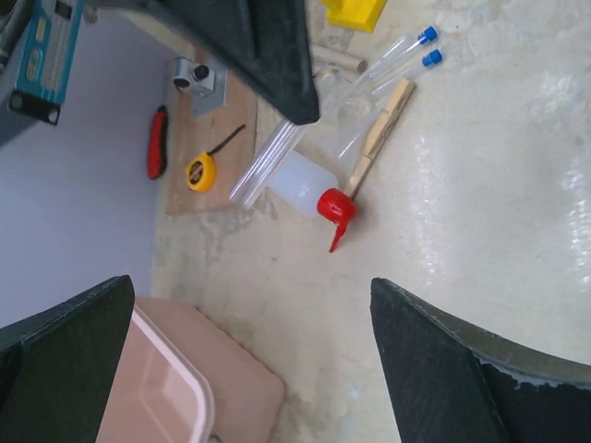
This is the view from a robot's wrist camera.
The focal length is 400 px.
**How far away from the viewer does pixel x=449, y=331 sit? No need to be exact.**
Approximately 10 centimetres

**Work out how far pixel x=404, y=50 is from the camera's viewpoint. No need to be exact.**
Approximately 46 centimetres

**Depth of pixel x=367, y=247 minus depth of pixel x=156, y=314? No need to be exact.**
Approximately -8 centimetres

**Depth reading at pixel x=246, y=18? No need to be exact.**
Approximately 16 centimetres

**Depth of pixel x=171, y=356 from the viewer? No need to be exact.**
Approximately 42 centimetres

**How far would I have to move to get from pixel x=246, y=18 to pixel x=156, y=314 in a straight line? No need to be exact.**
Approximately 45 centimetres

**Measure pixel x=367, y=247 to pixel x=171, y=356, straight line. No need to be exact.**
Approximately 24 centimetres

